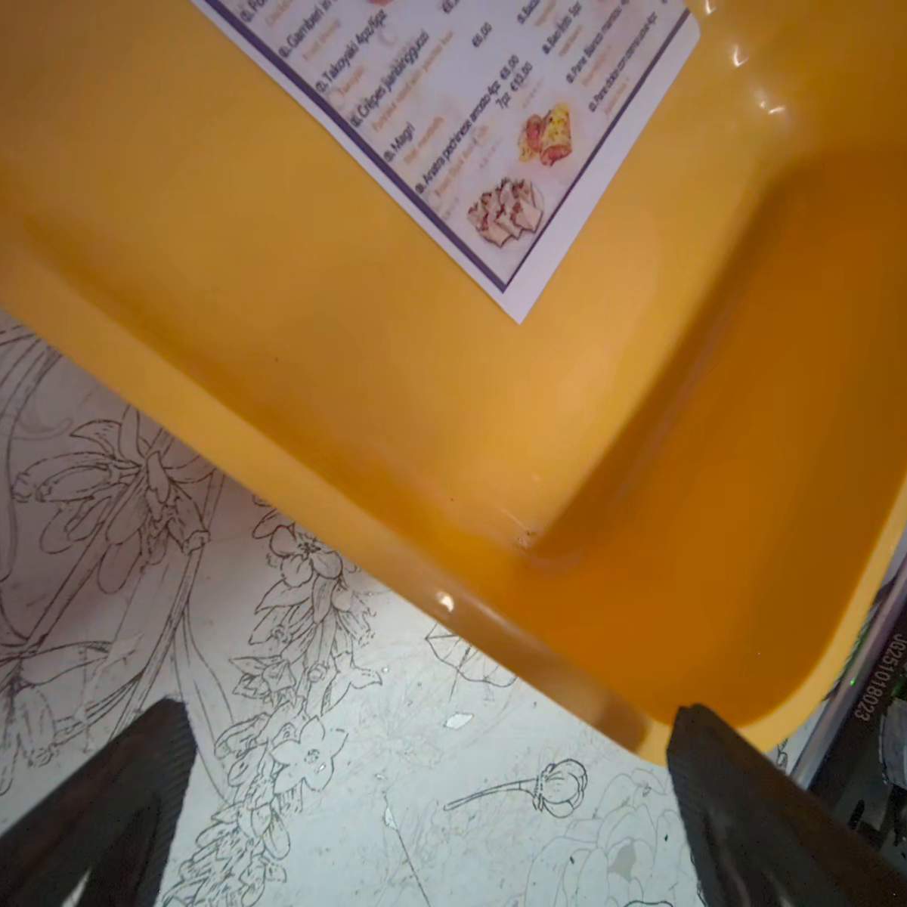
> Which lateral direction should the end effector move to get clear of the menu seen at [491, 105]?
left
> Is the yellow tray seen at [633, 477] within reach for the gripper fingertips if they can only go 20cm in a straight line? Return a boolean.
true
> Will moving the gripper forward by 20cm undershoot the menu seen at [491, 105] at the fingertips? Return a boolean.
false
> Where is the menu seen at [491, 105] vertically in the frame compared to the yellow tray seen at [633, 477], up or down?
up
